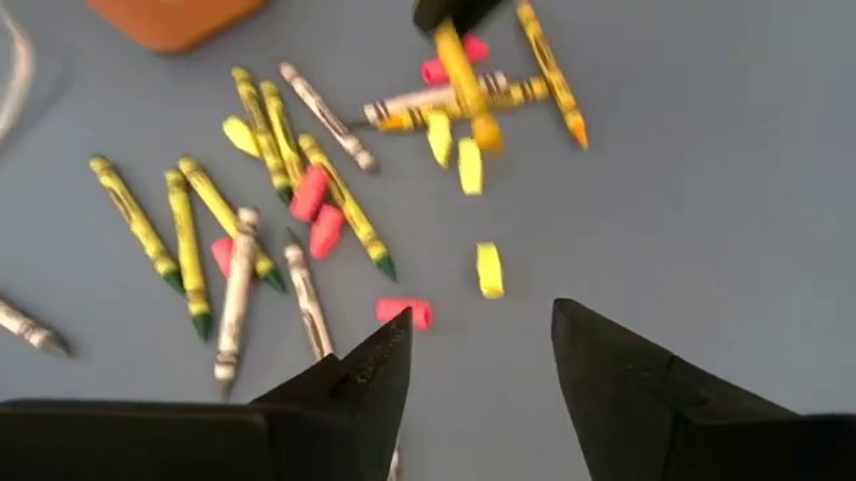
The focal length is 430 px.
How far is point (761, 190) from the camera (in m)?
0.22
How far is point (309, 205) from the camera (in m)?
0.21
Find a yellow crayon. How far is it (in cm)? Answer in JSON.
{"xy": [177, 185], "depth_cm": 22.0}
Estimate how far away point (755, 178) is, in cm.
21.9
